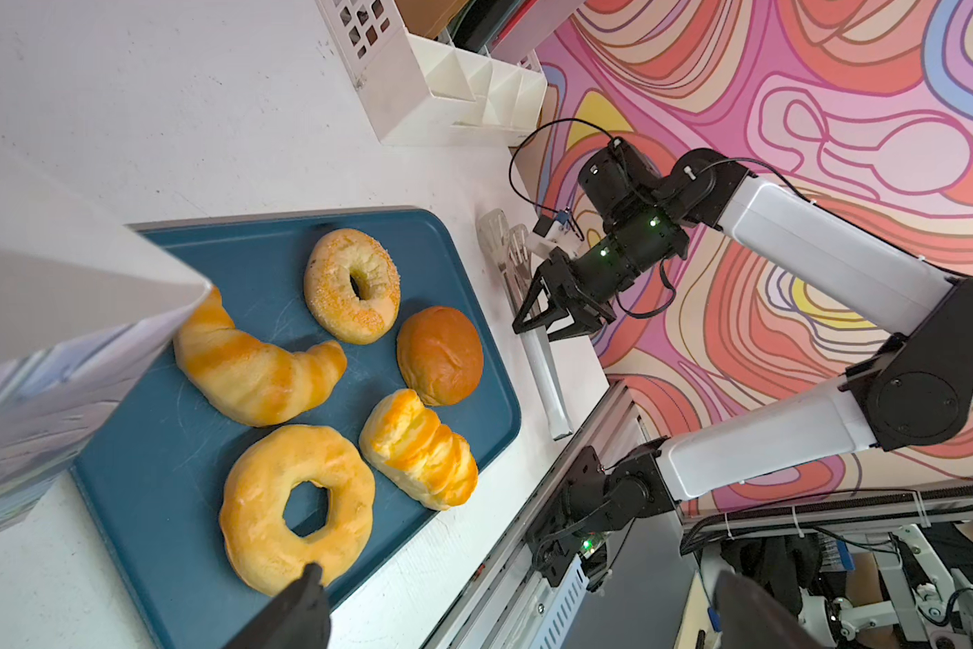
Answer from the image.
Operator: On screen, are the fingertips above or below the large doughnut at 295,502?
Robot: below
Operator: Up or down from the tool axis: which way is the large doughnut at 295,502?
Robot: down
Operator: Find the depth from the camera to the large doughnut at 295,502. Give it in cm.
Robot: 33.1 cm
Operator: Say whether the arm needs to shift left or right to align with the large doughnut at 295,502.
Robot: left
